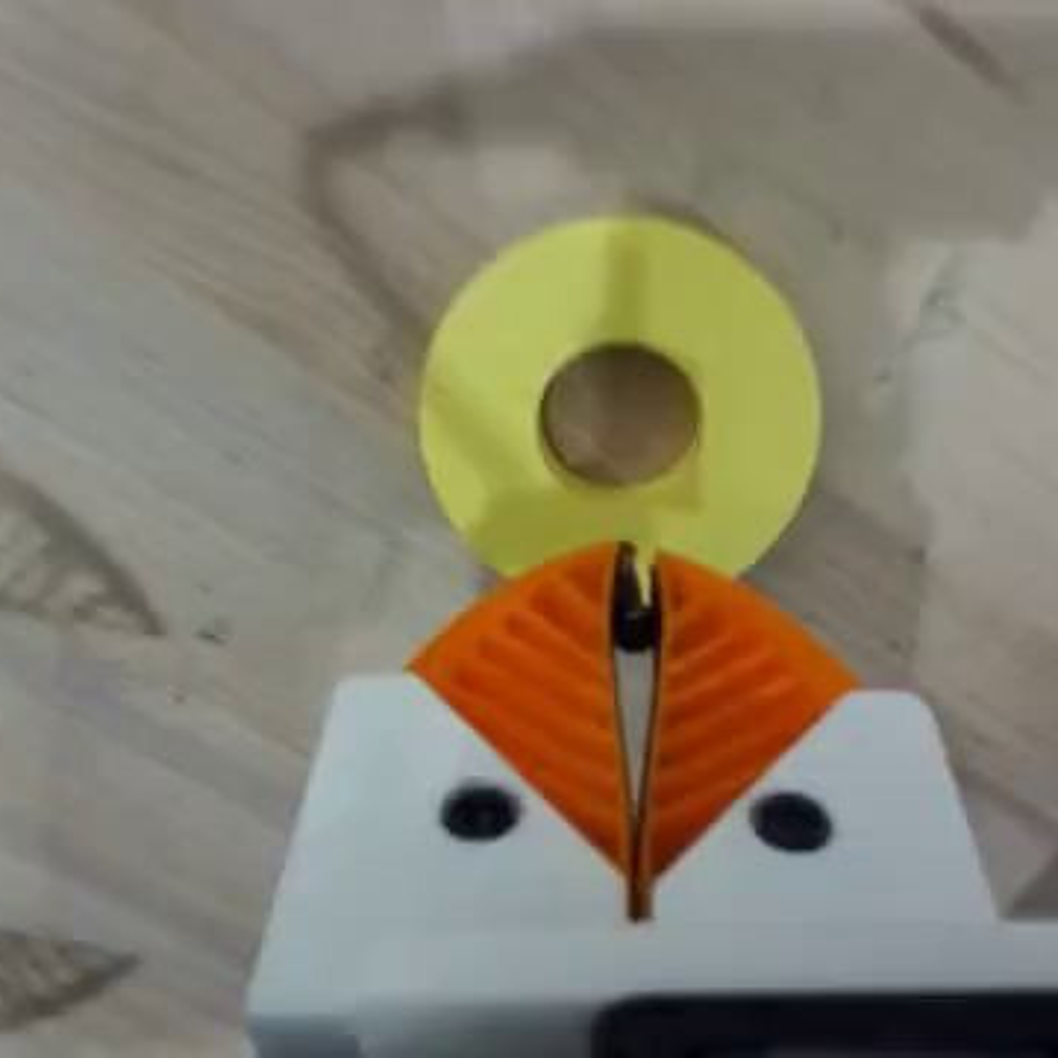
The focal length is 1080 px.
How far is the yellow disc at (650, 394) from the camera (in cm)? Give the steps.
True size ≈ 8.4 cm
Opposite edges: (421, 397), (814, 392)
Size in pixels = √((814 - 421)² + (397 - 392)²) = 393 px
Depth = focal length · true size / size in pixels = 1080 · 8.4 / 393 = 23.1 cm
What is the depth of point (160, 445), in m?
0.25
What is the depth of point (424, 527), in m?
0.26
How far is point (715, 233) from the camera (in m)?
0.23
